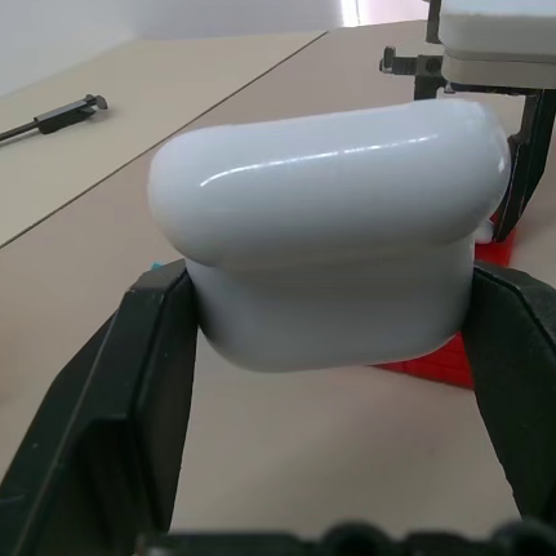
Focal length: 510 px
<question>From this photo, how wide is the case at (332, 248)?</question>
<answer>4.3 cm</answer>
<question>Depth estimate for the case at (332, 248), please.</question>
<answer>7.1 cm</answer>
